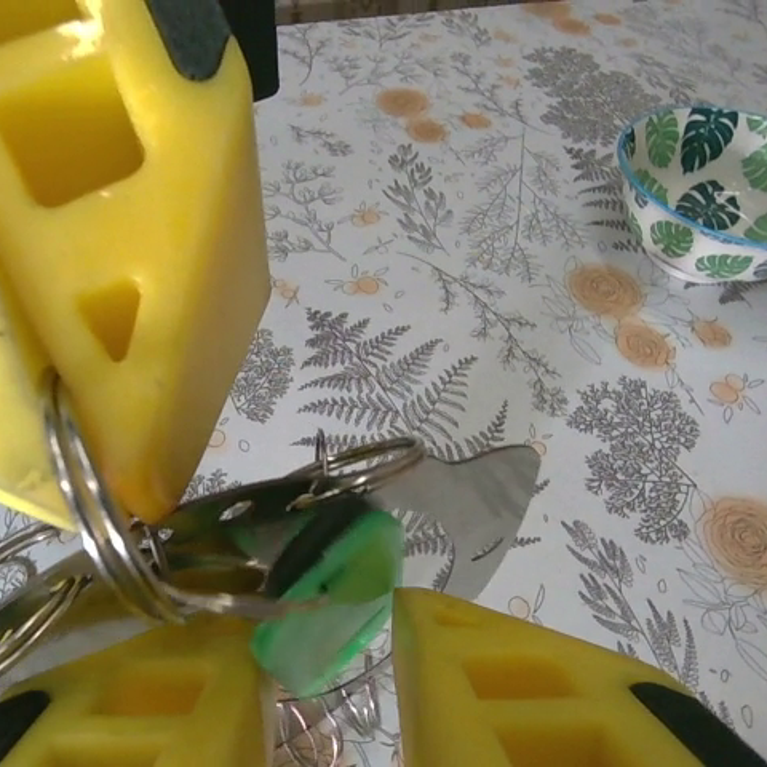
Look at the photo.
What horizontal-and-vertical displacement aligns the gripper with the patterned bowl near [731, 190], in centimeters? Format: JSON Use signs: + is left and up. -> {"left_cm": -23.8, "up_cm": 2.1}
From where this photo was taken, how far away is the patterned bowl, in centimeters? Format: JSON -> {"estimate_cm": 36.3}
